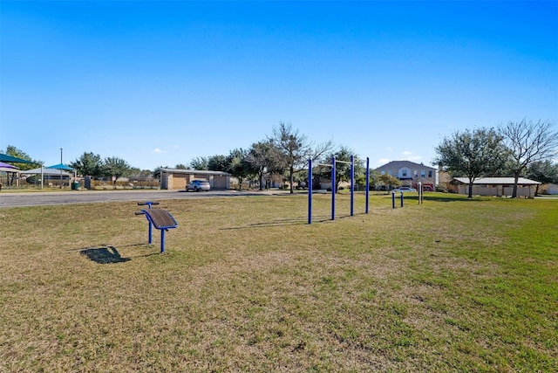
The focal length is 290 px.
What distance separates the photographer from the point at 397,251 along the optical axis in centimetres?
657

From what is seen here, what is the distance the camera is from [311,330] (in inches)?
121

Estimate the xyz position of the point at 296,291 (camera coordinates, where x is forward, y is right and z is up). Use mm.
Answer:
(4164, 254, -1484)

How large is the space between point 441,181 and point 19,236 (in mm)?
72053

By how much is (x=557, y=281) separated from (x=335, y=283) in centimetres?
347

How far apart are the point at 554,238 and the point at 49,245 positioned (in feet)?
42.9

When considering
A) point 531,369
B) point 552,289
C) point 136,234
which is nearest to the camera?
point 531,369

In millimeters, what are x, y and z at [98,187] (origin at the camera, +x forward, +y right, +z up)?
(37375, -23034, -111)

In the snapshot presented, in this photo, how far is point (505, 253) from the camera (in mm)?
6402

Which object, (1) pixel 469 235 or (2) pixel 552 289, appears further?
(1) pixel 469 235

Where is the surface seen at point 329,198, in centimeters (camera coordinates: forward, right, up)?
(2422, 414, -101)

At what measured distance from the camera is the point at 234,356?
2629mm

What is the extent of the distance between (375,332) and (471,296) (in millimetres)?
1841

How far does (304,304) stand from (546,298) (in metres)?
3.21

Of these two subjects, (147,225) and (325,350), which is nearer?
(325,350)

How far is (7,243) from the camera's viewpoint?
6723 millimetres

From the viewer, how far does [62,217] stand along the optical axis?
10.3m

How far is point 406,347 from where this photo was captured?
2777mm

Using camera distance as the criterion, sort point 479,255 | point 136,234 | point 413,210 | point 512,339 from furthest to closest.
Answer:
point 413,210 > point 136,234 > point 479,255 > point 512,339

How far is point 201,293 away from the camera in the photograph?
402 centimetres

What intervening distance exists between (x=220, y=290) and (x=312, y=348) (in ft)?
5.91

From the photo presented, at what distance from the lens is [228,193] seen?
1096 inches

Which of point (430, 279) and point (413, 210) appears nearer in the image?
point (430, 279)
